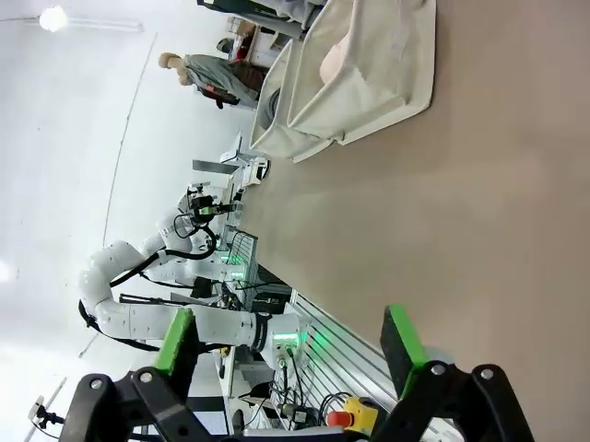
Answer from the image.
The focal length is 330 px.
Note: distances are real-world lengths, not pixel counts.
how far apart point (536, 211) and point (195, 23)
580.2 cm.

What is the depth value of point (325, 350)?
86.1 cm.

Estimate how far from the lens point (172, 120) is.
459.9 cm.

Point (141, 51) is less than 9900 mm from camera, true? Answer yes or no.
Yes.

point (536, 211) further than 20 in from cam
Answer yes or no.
No.

